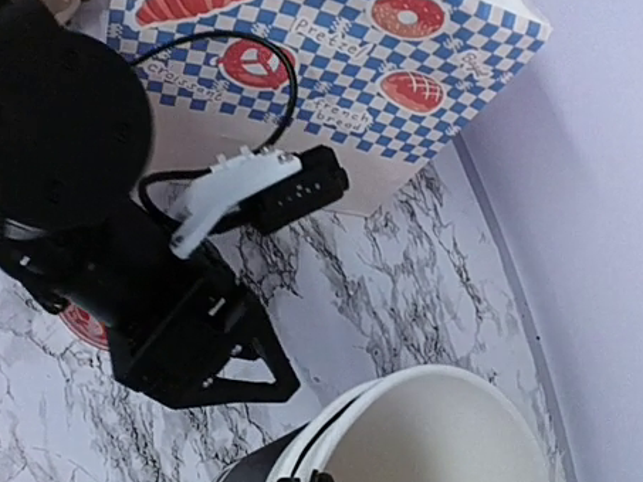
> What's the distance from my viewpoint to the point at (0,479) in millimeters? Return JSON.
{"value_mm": 281}
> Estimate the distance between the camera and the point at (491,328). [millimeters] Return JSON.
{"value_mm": 533}
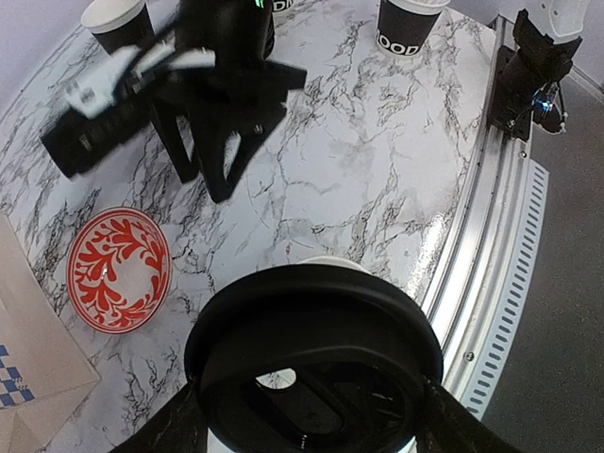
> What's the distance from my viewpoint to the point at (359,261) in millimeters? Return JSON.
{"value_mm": 313}
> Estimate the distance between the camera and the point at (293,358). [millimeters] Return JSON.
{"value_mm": 73}
